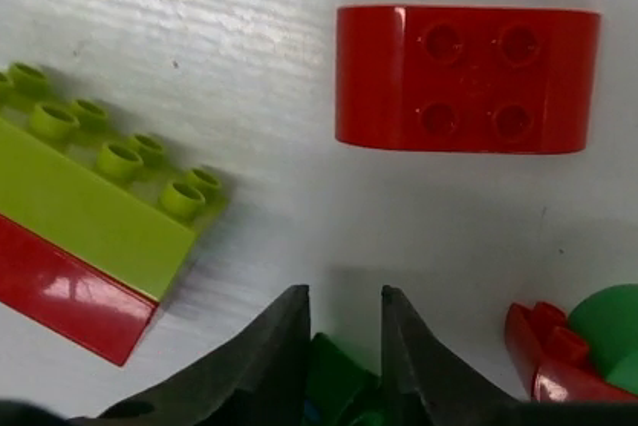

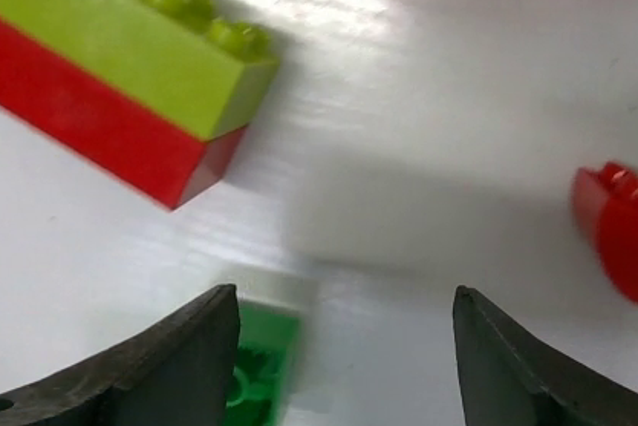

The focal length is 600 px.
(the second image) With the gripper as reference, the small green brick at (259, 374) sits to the left.
